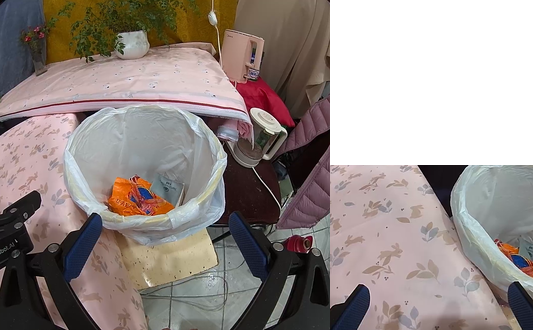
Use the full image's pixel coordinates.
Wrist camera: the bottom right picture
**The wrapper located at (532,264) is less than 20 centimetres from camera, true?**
no

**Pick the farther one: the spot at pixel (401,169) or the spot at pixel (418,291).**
The spot at pixel (401,169).

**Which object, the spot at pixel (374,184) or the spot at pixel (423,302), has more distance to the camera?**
The spot at pixel (374,184) is further.

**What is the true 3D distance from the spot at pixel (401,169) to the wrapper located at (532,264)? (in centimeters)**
The distance is about 29.2 centimetres.

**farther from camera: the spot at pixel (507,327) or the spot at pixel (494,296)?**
Looks like the spot at pixel (494,296).

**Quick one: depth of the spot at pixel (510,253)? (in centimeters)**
32.3 centimetres from the camera.

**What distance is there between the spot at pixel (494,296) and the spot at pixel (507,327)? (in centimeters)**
About 3.8 centimetres apart.

